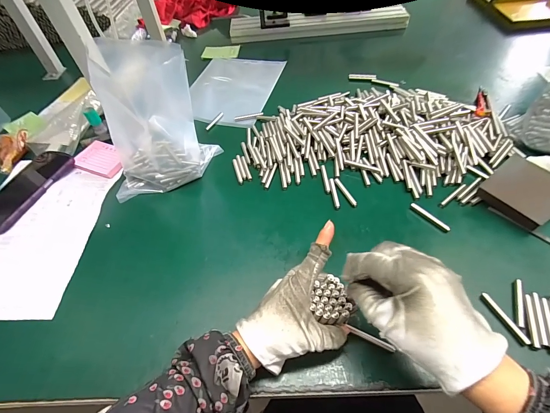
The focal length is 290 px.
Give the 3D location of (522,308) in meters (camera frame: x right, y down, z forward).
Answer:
(0.270, 0.111, 0.321)

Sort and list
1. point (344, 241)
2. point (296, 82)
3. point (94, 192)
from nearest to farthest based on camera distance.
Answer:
point (344, 241)
point (94, 192)
point (296, 82)

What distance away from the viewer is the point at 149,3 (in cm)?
70.5

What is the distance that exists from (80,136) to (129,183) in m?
0.20

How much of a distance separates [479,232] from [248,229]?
12.51 inches

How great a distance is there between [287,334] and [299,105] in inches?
17.95

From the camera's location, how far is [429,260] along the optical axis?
0.24m

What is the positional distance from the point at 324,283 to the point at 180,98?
34.8cm

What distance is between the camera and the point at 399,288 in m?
0.22

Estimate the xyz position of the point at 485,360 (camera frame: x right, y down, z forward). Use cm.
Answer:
(14.0, 10.2, 19.5)

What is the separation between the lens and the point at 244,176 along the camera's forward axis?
0.49 metres

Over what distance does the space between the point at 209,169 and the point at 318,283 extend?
1.003ft

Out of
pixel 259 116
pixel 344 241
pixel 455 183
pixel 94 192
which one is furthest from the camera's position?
pixel 259 116

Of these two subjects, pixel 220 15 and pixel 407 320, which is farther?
pixel 220 15

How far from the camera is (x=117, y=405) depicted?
0.24 metres

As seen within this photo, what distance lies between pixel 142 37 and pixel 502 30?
1021 millimetres

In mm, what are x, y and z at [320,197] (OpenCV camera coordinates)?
(70, -14, 452)

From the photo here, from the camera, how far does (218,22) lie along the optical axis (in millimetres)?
1004

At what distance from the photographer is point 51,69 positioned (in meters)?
0.82

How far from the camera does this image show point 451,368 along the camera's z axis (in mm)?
199

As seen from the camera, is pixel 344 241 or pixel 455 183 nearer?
pixel 344 241

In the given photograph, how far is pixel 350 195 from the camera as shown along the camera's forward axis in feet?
1.45

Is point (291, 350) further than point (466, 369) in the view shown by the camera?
Yes
